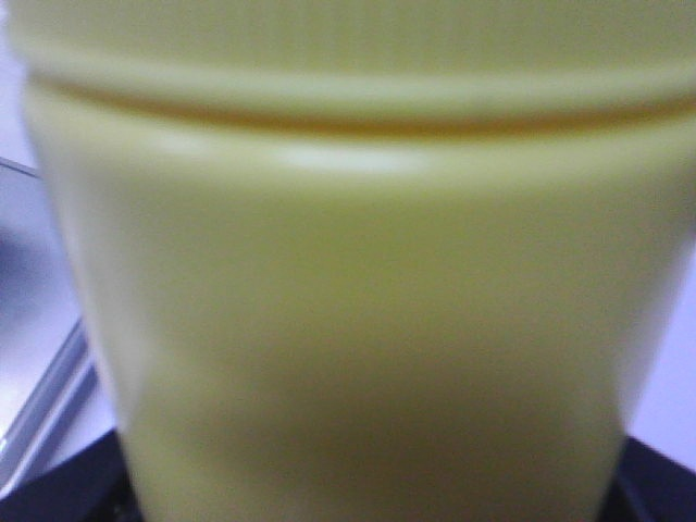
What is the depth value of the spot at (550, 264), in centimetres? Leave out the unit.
12.8
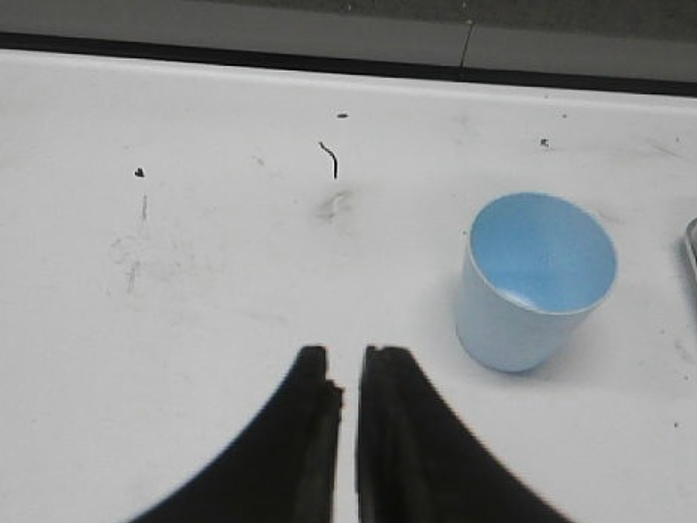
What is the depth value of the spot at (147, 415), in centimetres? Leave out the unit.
38.4
